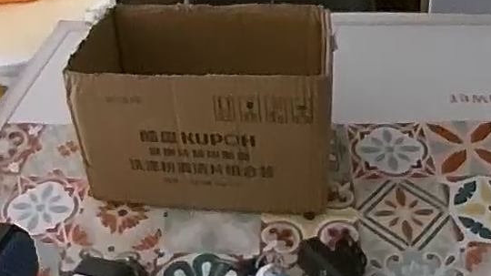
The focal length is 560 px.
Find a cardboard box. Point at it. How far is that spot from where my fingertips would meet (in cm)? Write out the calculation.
Where the fingertips would meet: at (274, 222), depth: about 12.9 cm
Cardboard box: at (193, 107), depth: about 46.3 cm
Forward = object depth - fingertip depth = 46.3 - 12.9 = 33.4 cm
Right of the fingertips: about -6.4 cm
Down from the fingertips: about -0.3 cm
Total distance = sqrt(forward^2 + right^2 + down^2) = sqrt(33.4^2 + (-6.4)^2 + (-0.3)^2) = 34.0 cm
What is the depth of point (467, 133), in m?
0.62
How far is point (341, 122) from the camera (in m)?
0.65
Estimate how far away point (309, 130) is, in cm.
46.4
